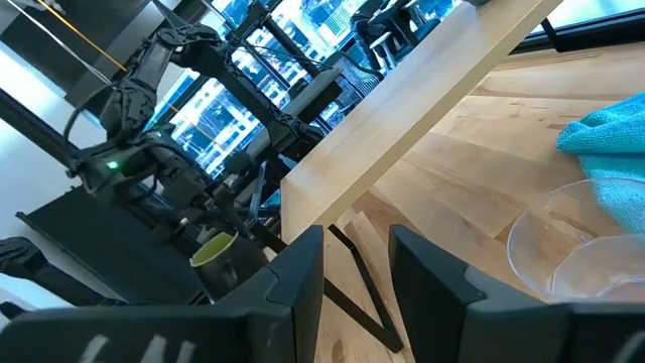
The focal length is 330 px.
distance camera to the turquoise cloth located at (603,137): 26.2 centimetres
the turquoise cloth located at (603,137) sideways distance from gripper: right by 21.1 centimetres
